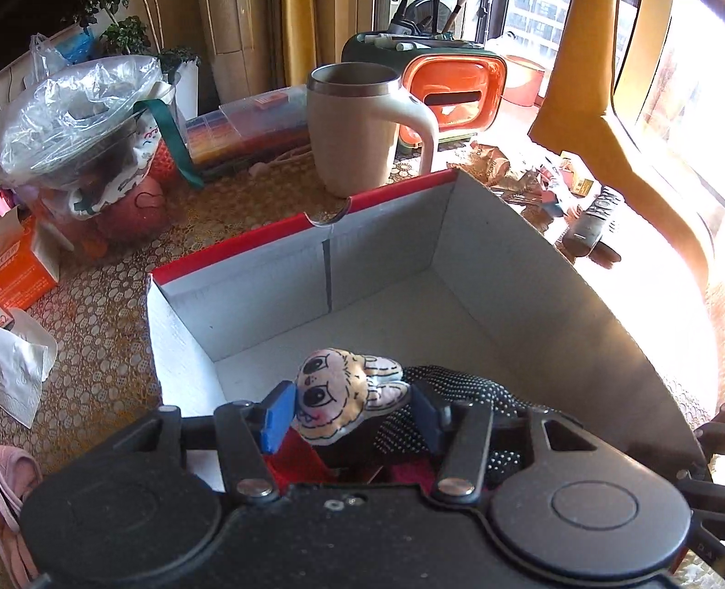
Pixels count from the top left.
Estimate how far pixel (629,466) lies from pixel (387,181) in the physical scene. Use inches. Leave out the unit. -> 13.9
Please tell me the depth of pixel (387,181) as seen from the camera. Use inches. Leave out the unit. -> 14.3
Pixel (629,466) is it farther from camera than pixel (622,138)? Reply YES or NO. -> NO
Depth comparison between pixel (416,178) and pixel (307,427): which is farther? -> pixel (416,178)
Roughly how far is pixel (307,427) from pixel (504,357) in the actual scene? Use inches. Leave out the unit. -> 6.6
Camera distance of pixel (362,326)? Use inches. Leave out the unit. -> 9.9
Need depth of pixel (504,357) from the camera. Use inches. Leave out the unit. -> 9.4
